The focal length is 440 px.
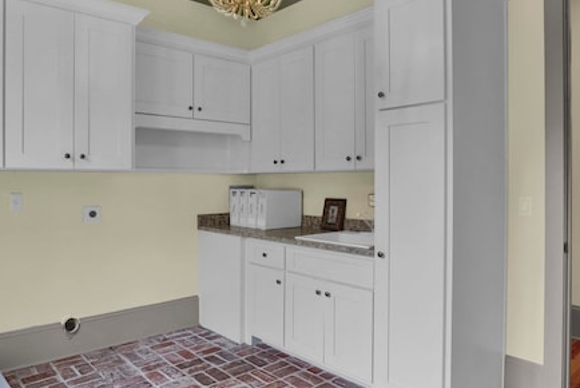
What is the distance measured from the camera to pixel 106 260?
133 inches

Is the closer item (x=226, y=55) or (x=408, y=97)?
(x=408, y=97)

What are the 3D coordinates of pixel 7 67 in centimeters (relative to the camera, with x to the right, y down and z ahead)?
(-165, -74, 251)

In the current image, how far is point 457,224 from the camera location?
2.24 m

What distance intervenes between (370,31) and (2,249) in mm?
2850

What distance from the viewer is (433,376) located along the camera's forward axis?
2267 mm

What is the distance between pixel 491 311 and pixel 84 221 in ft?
9.20

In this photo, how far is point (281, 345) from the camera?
3.16 m

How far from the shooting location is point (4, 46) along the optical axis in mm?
2498

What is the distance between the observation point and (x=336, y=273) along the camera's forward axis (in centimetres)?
274

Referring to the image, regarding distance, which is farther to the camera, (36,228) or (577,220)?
(577,220)

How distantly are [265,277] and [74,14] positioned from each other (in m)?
2.18

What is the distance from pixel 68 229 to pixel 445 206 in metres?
2.60

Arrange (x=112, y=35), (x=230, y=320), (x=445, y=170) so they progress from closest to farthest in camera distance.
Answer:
(x=445, y=170), (x=112, y=35), (x=230, y=320)

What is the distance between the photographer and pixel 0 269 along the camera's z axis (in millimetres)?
2905

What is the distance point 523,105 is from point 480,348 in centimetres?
138

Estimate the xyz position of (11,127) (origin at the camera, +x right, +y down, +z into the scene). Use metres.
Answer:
(-1.64, -0.39, 2.53)

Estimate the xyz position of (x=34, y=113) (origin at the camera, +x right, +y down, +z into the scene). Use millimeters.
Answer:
(-1547, -488, 2603)

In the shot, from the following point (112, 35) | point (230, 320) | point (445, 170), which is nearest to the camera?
point (445, 170)

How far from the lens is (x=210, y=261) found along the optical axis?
3.75 metres

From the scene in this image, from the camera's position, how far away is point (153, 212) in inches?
143

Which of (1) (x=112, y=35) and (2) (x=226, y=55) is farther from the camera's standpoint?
(2) (x=226, y=55)

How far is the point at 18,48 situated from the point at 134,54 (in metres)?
0.70
